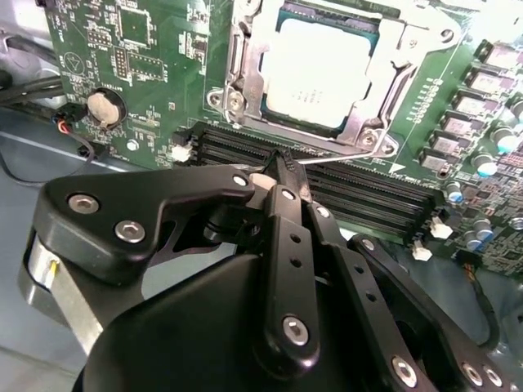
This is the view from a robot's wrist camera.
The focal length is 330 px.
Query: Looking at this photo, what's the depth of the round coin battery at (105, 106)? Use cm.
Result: 18.9 cm
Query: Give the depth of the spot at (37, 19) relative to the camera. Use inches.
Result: 7.4 in
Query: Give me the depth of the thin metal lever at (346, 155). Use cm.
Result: 17.4 cm
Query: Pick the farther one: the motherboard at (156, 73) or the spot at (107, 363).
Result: the motherboard at (156, 73)
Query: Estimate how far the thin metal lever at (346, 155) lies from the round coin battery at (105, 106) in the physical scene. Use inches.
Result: 5.6 in
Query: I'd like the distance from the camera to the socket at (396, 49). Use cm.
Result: 13.4 cm
